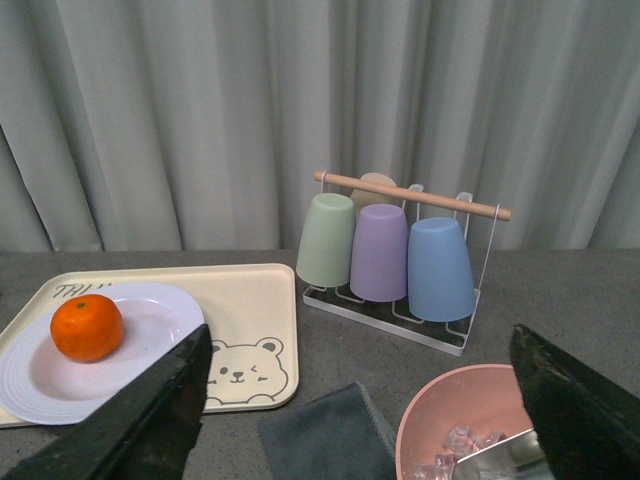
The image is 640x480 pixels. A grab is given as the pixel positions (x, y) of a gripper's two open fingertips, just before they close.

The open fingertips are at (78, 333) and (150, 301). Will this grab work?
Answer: No

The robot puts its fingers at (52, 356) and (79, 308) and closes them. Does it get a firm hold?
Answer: Yes

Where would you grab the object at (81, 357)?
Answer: [[45, 342], [127, 312]]

